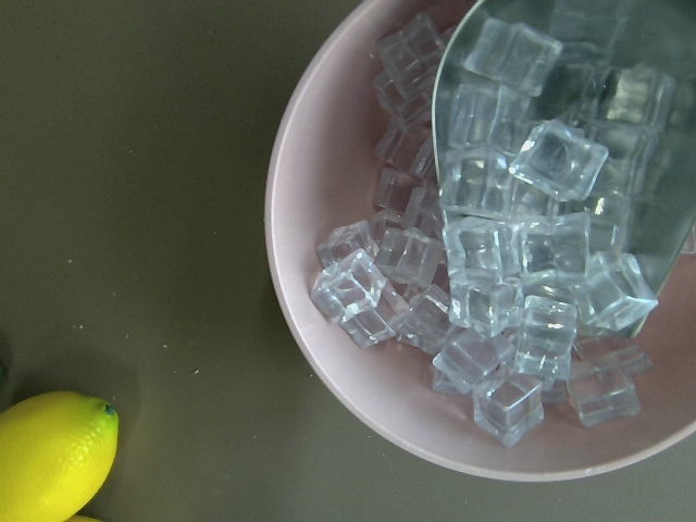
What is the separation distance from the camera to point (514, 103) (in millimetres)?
190

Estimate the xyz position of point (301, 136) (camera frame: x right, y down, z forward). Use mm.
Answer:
(-18, -48, 194)

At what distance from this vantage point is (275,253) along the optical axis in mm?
190

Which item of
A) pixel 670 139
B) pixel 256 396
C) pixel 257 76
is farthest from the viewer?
pixel 256 396

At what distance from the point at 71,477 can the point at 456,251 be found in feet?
0.74

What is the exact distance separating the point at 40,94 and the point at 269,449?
246 mm

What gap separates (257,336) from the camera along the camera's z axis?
0.30 meters

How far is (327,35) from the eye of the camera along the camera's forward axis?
0.897ft

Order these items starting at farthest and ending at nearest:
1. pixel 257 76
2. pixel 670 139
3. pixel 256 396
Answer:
pixel 256 396 → pixel 257 76 → pixel 670 139

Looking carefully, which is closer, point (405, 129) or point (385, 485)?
point (405, 129)

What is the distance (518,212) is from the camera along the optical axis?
193 mm

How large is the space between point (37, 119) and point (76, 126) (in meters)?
0.02

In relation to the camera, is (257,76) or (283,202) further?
(257,76)

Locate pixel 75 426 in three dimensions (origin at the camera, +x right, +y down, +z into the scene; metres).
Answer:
(-0.144, 0.088, 0.264)

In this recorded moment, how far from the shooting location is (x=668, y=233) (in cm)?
18.6

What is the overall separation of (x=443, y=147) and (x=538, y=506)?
23.2 cm

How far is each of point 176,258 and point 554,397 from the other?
0.700 feet

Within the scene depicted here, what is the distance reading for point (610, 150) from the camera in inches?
7.38

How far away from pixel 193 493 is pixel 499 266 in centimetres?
24.0

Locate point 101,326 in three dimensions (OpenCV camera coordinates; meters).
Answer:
(-0.148, 0.040, 0.301)

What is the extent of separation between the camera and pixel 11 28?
28.2 centimetres

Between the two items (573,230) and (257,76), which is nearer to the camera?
(573,230)

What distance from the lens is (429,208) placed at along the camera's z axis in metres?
0.23
